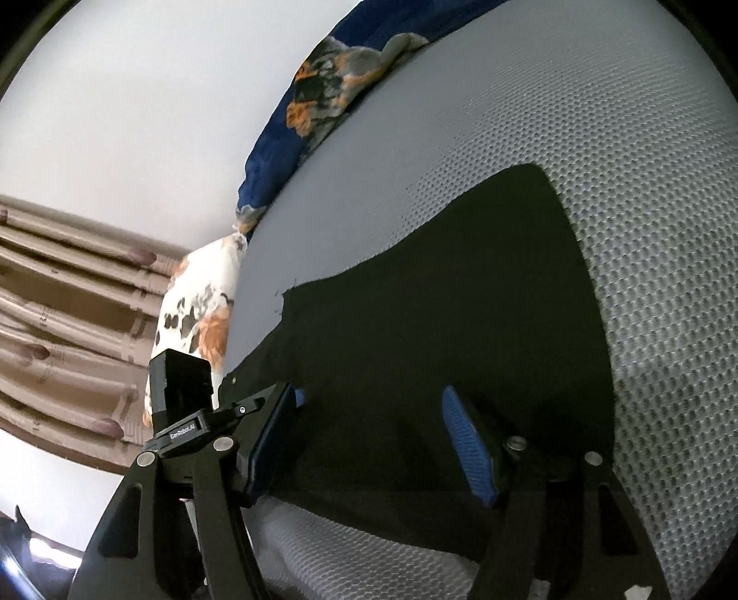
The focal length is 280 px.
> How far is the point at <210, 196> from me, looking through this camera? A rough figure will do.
74 centimeters.
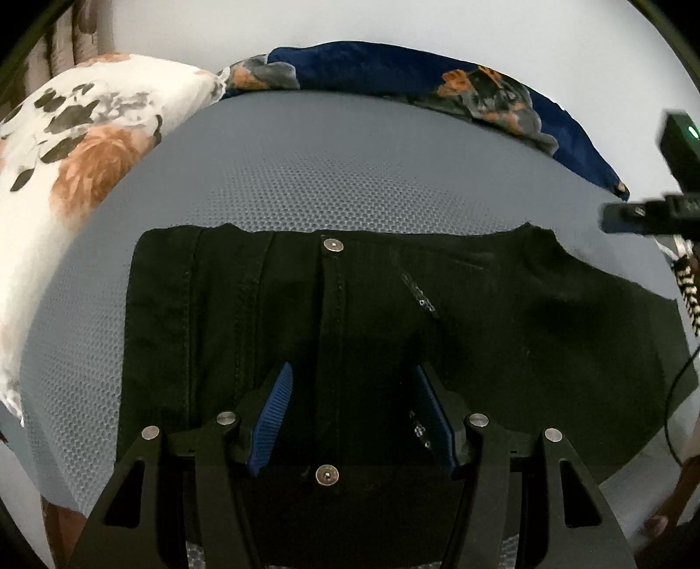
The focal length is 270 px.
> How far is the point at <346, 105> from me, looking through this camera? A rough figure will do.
35 centimeters.
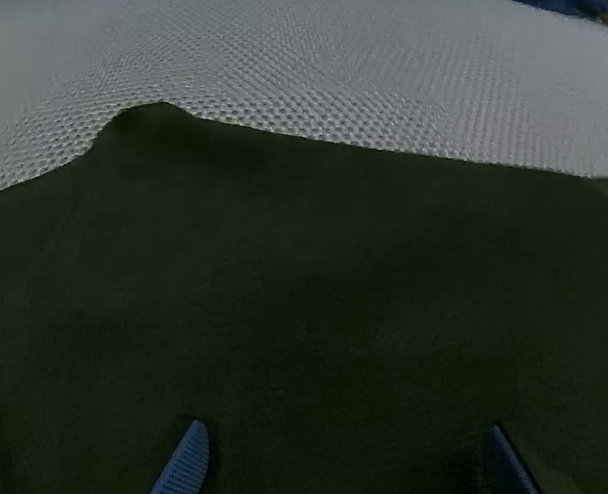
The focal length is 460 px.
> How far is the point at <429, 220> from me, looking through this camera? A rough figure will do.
17 centimeters.
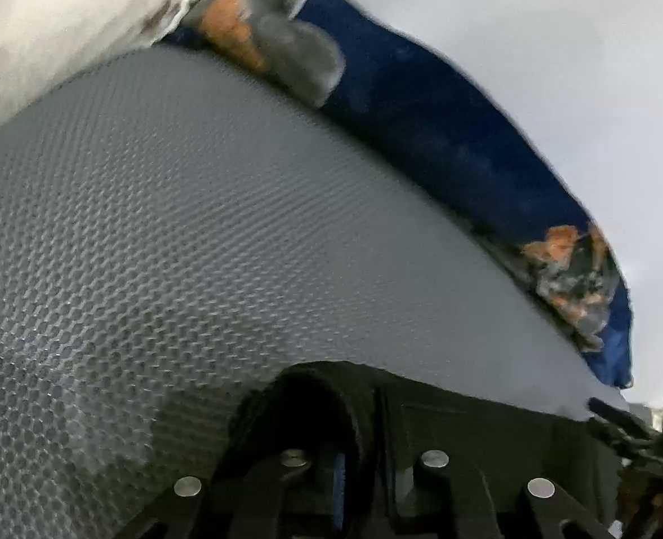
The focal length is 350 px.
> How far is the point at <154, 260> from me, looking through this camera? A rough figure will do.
14 centimeters.
